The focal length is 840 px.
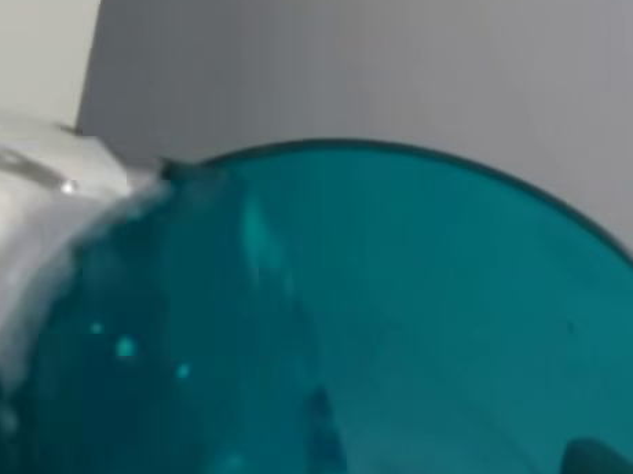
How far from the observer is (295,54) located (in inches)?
16.57

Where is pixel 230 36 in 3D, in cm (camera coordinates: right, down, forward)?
(-4.4, -10.2, 42.7)

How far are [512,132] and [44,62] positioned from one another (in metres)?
0.206

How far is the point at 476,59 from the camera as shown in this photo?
0.393m

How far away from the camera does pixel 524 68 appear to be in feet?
1.261

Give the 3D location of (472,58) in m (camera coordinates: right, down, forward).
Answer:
(0.073, -0.083, 0.393)

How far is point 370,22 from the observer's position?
0.410 meters

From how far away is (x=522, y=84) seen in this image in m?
0.385

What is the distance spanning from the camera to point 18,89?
0.323 m

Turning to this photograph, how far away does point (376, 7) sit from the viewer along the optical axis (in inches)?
16.10

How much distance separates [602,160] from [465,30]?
0.284ft

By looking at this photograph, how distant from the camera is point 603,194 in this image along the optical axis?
37.2 centimetres

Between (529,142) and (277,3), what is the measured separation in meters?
0.143

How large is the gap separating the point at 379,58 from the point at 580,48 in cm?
9.2

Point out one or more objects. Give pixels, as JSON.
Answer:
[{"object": "teal cup", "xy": [330, 370]}]

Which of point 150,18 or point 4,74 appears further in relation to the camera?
point 150,18
